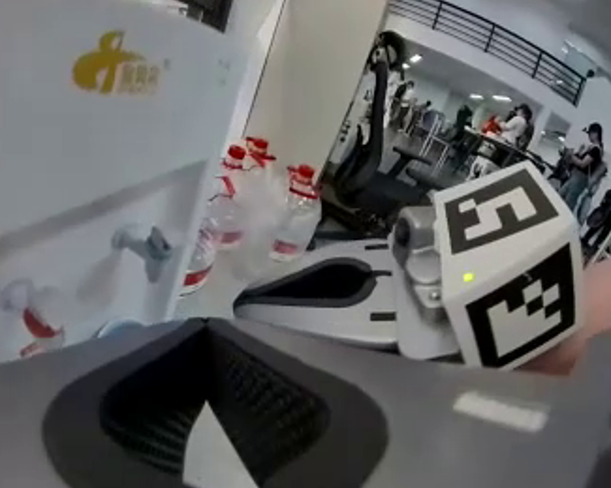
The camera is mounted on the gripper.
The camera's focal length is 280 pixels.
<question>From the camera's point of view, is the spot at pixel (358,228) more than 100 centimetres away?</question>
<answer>yep</answer>
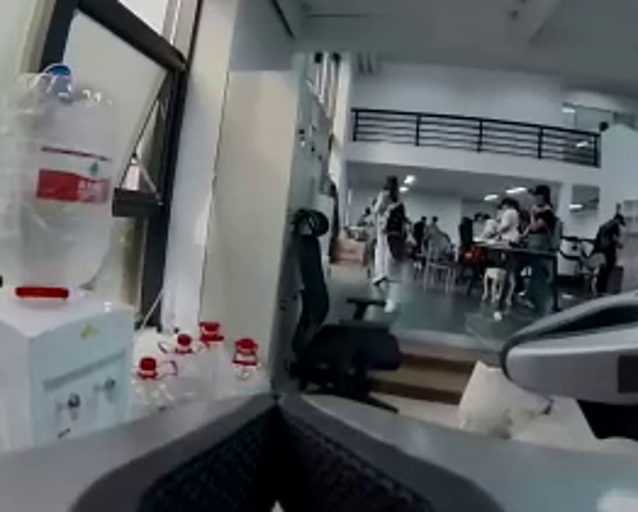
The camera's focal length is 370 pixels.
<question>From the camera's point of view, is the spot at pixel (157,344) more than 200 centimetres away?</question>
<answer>nope</answer>
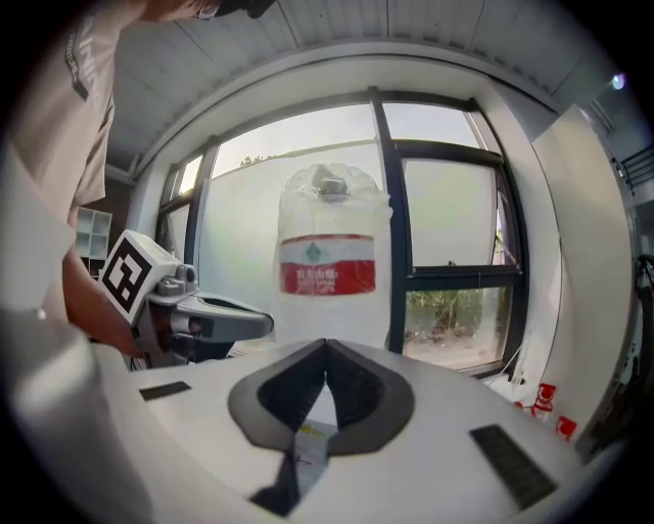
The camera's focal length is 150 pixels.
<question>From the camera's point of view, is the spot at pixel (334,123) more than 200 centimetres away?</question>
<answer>nope</answer>
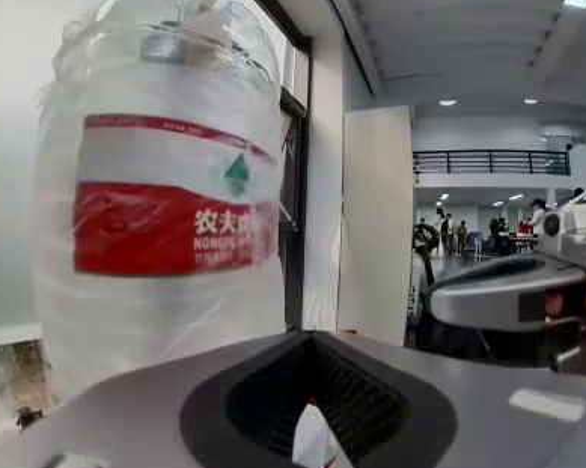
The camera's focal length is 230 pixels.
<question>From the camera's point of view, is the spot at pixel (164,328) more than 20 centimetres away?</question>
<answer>nope</answer>
